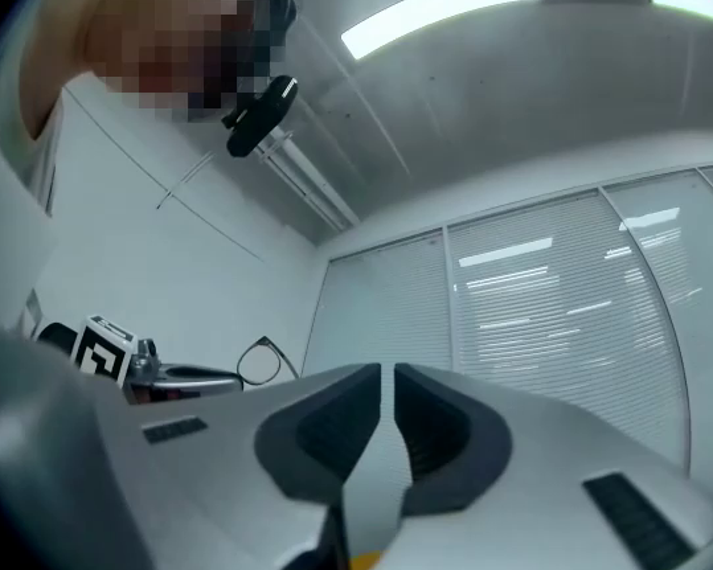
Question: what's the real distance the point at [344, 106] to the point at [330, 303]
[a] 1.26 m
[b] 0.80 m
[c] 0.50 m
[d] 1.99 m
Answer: d

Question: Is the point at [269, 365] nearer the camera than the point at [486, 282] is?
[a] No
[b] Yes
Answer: a

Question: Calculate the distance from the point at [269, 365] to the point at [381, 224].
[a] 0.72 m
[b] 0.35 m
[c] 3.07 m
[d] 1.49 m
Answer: d

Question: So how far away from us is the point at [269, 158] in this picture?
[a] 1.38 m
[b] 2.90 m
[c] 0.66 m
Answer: a

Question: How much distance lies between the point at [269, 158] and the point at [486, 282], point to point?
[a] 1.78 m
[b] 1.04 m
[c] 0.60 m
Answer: a

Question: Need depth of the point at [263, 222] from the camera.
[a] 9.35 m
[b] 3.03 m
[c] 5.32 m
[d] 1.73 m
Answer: d

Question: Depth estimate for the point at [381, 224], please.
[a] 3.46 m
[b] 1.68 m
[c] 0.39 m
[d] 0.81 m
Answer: b

